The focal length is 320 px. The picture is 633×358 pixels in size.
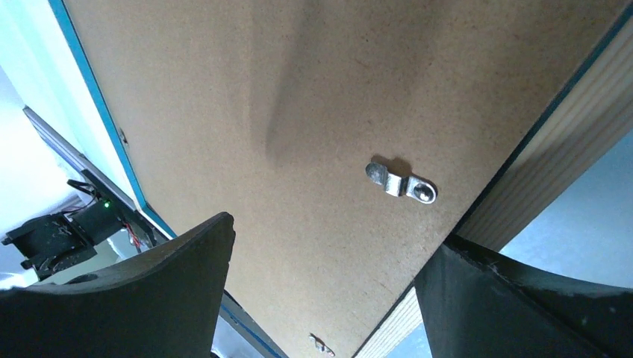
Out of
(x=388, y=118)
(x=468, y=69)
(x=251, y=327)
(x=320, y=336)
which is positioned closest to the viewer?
(x=468, y=69)

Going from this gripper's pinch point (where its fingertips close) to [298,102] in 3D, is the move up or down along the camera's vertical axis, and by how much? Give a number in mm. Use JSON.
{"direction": "up", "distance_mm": 47}

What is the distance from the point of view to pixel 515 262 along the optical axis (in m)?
0.087

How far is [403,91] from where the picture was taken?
0.089 meters

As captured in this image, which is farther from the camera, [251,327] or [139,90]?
[251,327]

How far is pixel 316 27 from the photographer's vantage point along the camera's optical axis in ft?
0.322

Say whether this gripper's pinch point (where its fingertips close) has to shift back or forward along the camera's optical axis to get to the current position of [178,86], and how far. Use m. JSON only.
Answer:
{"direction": "forward", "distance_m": 0.041}

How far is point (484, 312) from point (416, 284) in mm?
53

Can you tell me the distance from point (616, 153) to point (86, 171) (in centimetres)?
69.9

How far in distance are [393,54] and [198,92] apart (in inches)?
4.93

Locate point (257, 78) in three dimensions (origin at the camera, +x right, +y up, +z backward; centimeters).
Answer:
(-2.6, 4.2, -13.2)

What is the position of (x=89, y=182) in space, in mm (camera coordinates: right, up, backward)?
(-432, -4, -598)

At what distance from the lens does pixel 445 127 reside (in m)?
0.086

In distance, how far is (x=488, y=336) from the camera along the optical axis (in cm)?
7.6

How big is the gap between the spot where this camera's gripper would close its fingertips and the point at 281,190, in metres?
0.027

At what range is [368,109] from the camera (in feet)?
0.329

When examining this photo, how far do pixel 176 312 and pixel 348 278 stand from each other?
9.2 centimetres

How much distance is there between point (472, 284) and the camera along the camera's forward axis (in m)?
0.083

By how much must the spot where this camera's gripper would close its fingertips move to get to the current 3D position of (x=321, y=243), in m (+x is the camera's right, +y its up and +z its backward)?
(0.002, -0.015, -0.015)

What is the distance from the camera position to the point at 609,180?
95mm

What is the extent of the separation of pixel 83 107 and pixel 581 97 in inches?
18.13

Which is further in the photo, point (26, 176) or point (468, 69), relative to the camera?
point (26, 176)

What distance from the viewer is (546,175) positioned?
86mm

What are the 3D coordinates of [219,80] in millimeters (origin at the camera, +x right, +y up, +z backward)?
(-47, 48, -153)

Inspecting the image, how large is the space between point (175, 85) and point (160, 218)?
31.1 cm

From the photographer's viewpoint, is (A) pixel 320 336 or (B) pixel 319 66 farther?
(A) pixel 320 336

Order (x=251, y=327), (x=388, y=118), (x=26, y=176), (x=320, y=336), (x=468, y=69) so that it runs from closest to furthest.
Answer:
(x=468, y=69) → (x=388, y=118) → (x=320, y=336) → (x=251, y=327) → (x=26, y=176)
